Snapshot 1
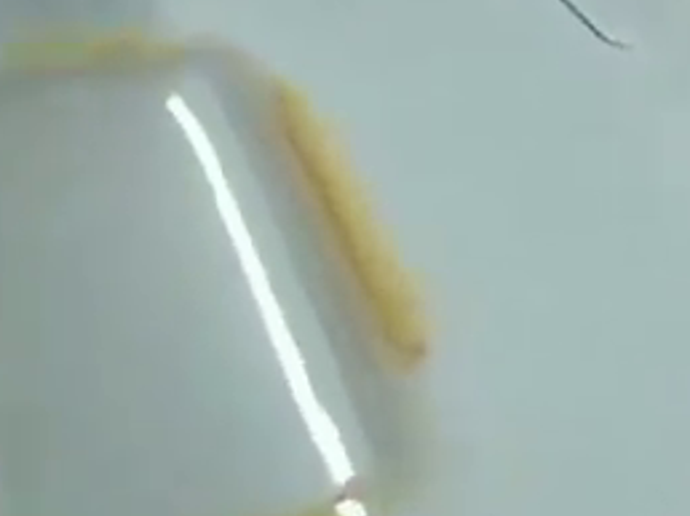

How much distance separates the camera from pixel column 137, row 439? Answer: 14 cm
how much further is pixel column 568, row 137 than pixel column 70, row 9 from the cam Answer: 6 cm
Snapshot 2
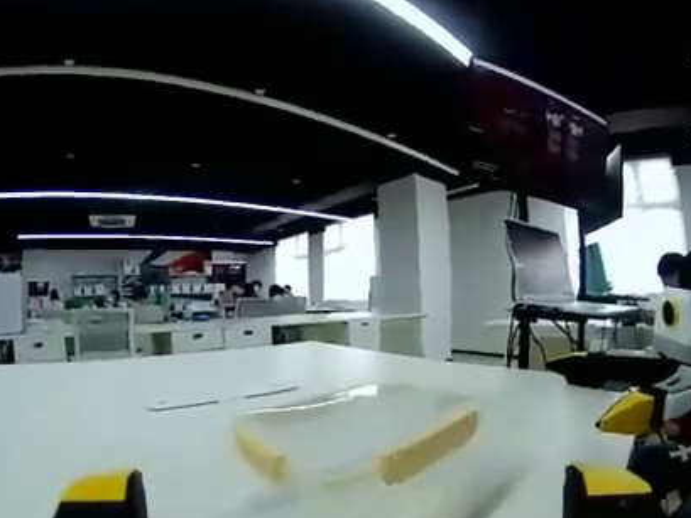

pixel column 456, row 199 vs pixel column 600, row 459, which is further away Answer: pixel column 456, row 199
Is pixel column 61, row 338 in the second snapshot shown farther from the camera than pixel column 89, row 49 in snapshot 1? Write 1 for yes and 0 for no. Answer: 1
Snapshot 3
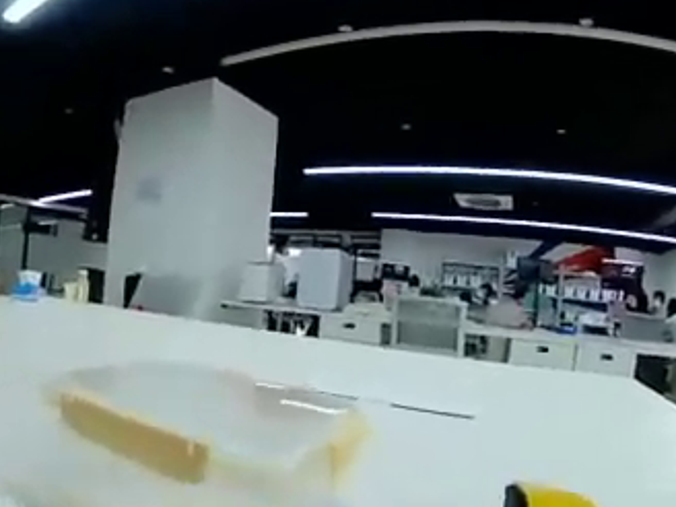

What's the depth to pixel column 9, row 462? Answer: 23 cm
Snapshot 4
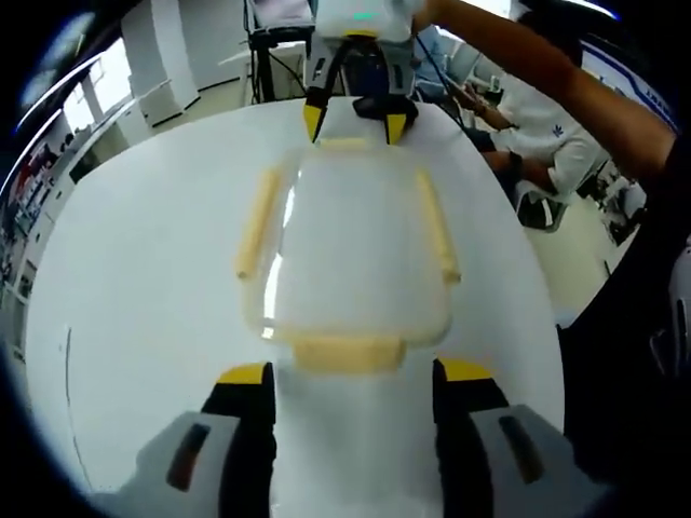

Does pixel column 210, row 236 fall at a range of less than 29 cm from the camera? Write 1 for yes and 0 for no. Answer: 1
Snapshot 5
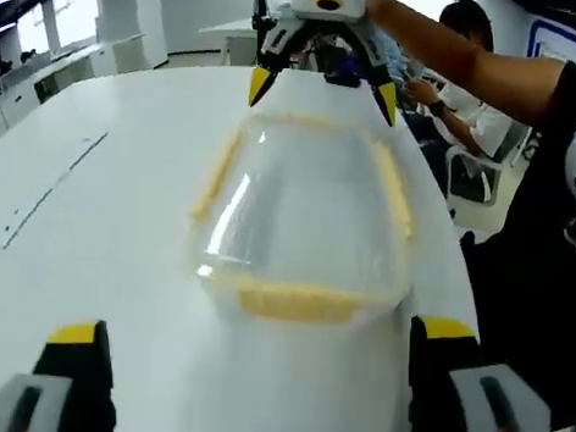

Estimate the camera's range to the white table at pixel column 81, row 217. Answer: 24 cm
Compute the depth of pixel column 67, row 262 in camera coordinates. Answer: 20 cm
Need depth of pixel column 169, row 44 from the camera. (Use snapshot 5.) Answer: 374 cm
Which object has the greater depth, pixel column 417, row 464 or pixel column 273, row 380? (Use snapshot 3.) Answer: pixel column 273, row 380
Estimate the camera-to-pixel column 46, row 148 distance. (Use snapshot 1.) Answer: 19 cm
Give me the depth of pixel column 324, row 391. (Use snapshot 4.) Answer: 12 cm
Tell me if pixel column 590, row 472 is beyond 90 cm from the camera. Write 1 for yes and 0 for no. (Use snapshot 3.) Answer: 0
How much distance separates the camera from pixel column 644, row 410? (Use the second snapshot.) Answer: 16 cm
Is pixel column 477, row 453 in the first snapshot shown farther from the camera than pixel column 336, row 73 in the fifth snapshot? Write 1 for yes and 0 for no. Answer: 0
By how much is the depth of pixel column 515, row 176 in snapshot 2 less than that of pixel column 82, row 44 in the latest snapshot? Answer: 198 cm
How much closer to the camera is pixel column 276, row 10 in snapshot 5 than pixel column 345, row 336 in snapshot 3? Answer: 207 cm
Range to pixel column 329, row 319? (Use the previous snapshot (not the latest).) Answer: 15 cm
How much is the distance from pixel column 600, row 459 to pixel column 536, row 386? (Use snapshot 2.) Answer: 34 cm
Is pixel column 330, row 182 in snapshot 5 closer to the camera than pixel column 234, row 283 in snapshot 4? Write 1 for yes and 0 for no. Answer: 0
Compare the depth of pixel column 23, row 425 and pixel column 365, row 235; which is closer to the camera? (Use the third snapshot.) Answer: pixel column 23, row 425
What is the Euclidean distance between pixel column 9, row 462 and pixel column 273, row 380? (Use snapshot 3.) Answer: 47 cm
